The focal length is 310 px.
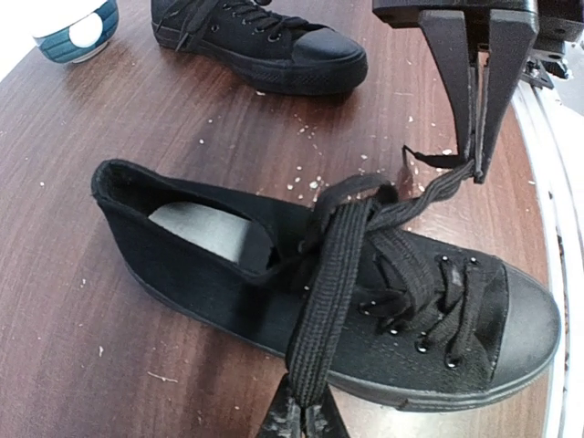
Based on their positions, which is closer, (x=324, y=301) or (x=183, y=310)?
(x=324, y=301)

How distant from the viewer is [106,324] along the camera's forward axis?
0.155 meters

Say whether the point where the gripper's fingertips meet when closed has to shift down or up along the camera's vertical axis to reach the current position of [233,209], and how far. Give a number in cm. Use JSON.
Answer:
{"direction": "up", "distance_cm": 6.1}

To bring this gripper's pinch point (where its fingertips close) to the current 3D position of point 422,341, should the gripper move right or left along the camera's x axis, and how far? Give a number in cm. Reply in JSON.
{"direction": "right", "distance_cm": 5.2}

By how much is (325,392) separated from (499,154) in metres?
0.245

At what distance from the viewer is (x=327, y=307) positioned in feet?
0.248

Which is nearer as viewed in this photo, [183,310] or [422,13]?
[422,13]

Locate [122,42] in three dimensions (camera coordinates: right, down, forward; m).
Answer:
(-0.221, -0.232, 0.291)

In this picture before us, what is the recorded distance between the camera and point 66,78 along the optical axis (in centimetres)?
26.5

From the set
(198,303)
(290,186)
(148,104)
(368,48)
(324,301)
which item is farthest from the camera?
(368,48)

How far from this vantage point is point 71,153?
212mm

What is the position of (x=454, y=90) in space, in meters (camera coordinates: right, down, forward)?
(0.064, -0.057, 0.108)

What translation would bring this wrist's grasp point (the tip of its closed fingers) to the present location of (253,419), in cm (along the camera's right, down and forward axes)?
(-2.5, 4.7, 4.5)

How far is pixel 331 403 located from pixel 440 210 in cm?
16.2

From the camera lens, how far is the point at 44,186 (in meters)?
0.197

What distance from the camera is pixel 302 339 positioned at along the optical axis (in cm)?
7.3

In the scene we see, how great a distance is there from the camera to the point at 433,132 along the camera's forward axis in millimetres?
227

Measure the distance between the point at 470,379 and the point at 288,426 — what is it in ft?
0.310

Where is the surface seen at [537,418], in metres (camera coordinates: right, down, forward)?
(0.156, 0.124, 0.132)

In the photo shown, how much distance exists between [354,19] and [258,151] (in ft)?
0.792

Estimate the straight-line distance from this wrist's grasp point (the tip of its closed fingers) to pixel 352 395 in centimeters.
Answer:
5.3

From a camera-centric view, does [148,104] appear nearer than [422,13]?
No

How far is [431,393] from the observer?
11.6cm

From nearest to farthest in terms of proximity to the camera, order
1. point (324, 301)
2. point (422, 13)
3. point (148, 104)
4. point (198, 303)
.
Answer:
point (324, 301) → point (422, 13) → point (198, 303) → point (148, 104)

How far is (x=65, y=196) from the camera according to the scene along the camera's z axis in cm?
19.3

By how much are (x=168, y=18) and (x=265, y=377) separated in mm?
311

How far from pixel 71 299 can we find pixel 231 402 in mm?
124
